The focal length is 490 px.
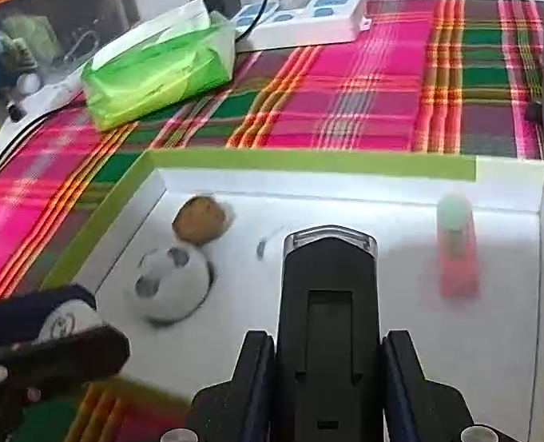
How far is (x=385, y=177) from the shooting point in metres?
0.252

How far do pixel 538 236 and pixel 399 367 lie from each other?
16.0 centimetres

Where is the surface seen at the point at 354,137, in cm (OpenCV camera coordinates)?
(5.4, -5.6, 31.9)

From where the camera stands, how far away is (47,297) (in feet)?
0.570

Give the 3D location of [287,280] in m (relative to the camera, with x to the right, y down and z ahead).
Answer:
(0.004, 0.015, 0.125)

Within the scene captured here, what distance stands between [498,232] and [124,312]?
7.99 inches

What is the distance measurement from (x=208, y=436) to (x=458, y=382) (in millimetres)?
135

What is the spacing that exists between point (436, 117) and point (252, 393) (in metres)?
0.268

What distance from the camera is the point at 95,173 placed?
37.8 cm

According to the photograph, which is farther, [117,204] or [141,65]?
[141,65]

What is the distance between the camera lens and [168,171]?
315 millimetres

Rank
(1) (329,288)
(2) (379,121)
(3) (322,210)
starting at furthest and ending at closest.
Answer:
(2) (379,121)
(3) (322,210)
(1) (329,288)

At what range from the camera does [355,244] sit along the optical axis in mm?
129

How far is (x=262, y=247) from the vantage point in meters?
0.267

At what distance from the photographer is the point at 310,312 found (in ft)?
0.384

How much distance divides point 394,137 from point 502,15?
23.1 cm

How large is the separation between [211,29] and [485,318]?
1.102ft

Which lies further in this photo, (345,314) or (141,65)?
(141,65)

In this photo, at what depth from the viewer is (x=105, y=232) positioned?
0.282m

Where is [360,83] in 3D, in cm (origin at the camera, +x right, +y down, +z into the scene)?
(6.8, -10.8, 37.1)

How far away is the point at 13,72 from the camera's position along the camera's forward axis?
608 mm

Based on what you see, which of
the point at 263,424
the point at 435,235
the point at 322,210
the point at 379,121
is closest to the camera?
the point at 263,424

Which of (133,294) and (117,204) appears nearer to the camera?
(133,294)
